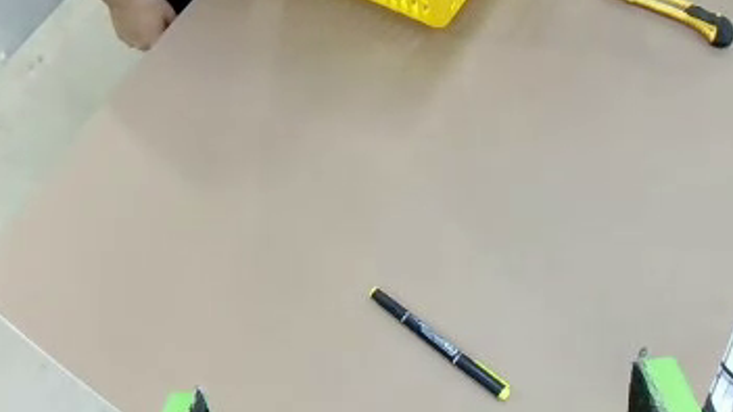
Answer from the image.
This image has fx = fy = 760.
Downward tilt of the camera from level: 64°
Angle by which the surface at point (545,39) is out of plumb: 90°
